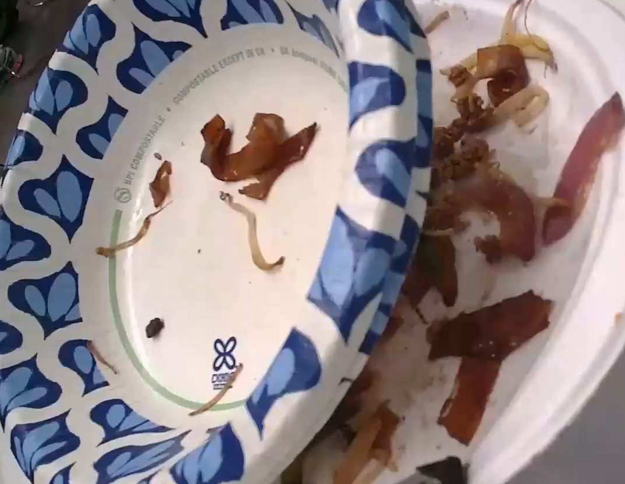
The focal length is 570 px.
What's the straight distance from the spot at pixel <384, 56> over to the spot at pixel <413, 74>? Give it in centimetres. About 0.7 centimeters apart.
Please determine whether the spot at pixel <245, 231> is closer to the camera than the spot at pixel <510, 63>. Nope
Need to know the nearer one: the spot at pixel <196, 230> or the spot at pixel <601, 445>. The spot at pixel <601, 445>, I think.
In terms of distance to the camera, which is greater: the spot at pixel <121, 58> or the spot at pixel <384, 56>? The farther one is the spot at pixel <121, 58>.
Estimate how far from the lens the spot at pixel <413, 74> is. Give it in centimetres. It's 11.9 centimeters away.
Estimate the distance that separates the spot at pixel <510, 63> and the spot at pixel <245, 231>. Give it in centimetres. My estimate is 10.0 centimeters.
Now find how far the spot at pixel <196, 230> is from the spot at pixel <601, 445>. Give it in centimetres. approx 15.2 centimeters
